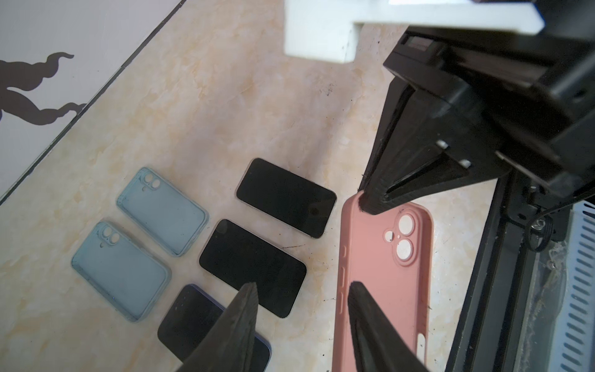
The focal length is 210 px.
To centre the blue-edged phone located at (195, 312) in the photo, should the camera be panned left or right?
Left

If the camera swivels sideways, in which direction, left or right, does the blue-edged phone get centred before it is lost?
Left

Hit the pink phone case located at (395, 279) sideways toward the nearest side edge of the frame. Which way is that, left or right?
Right

